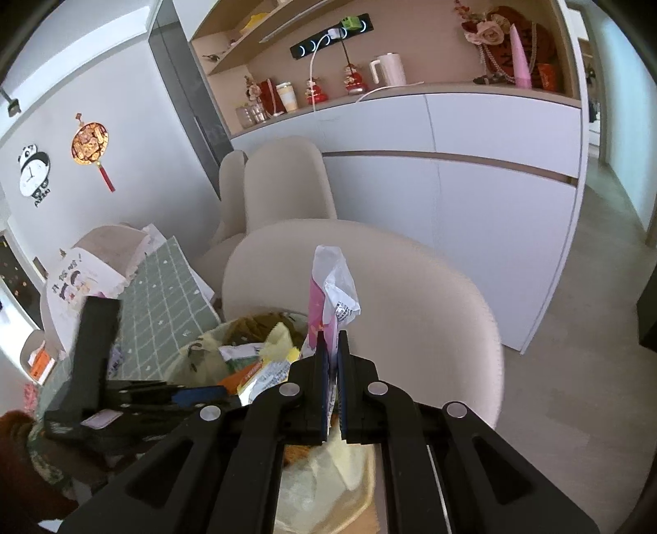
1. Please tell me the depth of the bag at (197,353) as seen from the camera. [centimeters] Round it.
From the viewpoint of this photo, the bag at (197,353) is 27 cm away.
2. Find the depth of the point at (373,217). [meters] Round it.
The point at (373,217) lies at roughly 0.98 m from the camera.
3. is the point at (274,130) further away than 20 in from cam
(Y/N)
Y
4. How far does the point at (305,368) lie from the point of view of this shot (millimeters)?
The point at (305,368) is at a depth of 95 mm.
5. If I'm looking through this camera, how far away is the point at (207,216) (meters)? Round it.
Along the camera's viewing axis, the point at (207,216) is 2.24 m out.
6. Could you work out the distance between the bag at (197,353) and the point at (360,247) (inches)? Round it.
The real-world distance between the bag at (197,353) and the point at (360,247) is approximately 9 in.
